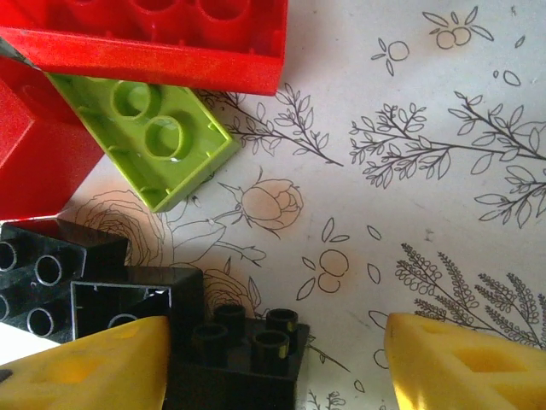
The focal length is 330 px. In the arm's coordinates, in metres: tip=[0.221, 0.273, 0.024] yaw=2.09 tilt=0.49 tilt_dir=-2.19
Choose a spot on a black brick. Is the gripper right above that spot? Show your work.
Black brick: pixel (247, 349)
Where the gripper would land: (279, 331)
Error right in the picture ≈ -0.008 m
Error up in the picture ≈ -0.004 m
Picture right, in the arm's axes = (cos(yaw), sin(yaw)) = (cos(2.09), sin(2.09)) = (-0.496, 0.868)
Picture up, in the arm's axes = (-sin(yaw), cos(yaw)) = (-0.868, -0.496)
Move = error right * picture right + error up * picture up = -0.008 * (-0.496, 0.868) + (-0.004) * (-0.868, -0.496) = (0.007, -0.005) m
Goal = tip + move = (0.221, 0.273) + (0.007, -0.005) = (0.228, 0.268) m
Distance to move = sqrt(0.007^2 + (-0.005)^2) = 0.009 m
Lined up (within 0.02 m)? 0.009 < 0.02, so yes
